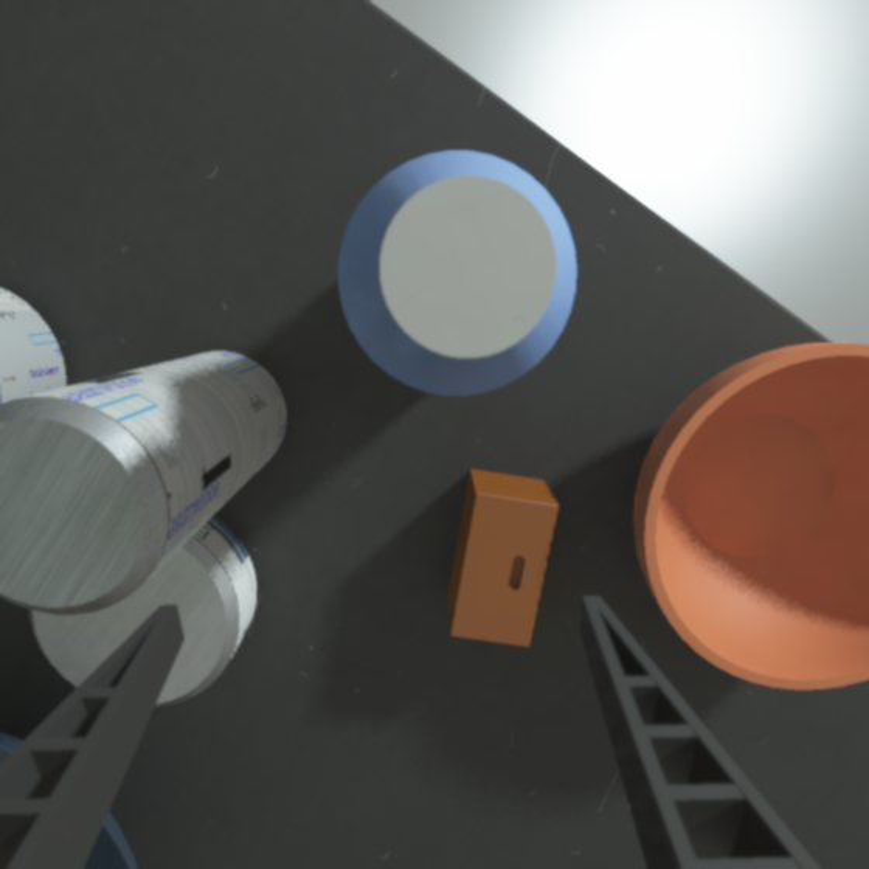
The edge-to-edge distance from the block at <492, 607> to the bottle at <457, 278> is 50 millimetres.
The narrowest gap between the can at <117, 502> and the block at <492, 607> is 81 millimetres.
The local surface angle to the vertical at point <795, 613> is 37 degrees.
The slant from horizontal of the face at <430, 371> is 64 degrees.
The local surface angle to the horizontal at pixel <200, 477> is 90 degrees.
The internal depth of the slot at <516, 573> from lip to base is 4 millimetres.
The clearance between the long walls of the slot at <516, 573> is 5 millimetres.
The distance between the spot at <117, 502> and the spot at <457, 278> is 93 millimetres.
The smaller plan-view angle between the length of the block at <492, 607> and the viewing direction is 10 degrees.
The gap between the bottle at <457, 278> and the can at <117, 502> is 52 millimetres.
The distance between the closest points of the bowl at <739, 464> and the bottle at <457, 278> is 66 millimetres.
